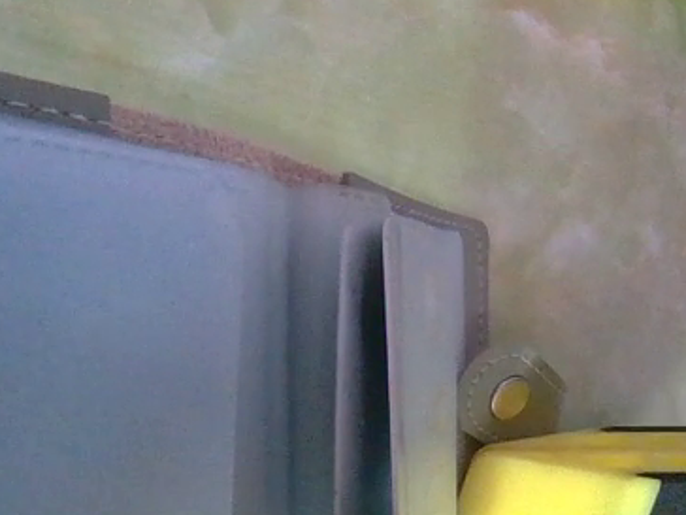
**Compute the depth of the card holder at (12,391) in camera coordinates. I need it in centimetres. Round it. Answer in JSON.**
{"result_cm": 11}

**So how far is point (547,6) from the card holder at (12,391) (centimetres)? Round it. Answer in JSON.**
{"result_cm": 15}

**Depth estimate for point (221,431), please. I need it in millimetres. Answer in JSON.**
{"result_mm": 123}

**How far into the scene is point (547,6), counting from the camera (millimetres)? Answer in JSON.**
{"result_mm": 189}

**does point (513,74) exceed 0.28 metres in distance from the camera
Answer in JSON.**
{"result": false}

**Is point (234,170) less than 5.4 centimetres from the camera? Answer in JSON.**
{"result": false}

